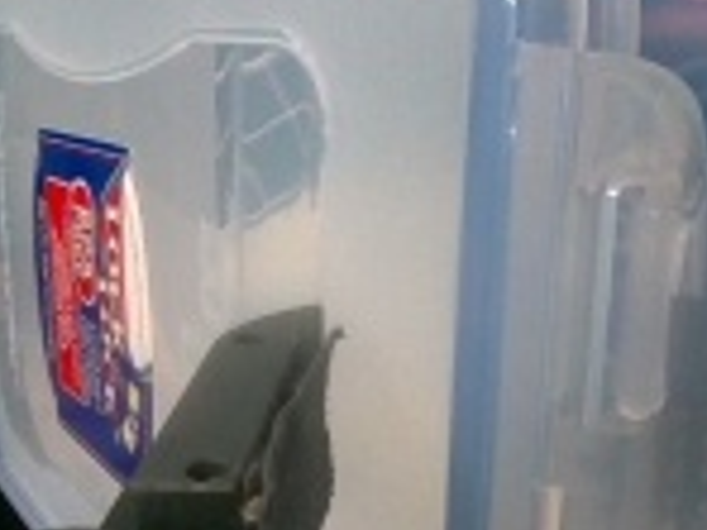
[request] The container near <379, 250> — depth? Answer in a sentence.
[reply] The depth of the container near <379, 250> is 3.9 in.
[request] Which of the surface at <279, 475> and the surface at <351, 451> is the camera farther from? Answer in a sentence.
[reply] Looking at the surface at <279, 475> and the surface at <351, 451>, the one further back is the surface at <351, 451>.
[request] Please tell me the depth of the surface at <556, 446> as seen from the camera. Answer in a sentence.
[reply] The surface at <556, 446> appears at a camera distance of 3.4 in.
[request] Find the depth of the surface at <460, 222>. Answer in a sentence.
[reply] The depth of the surface at <460, 222> is 3.4 in.
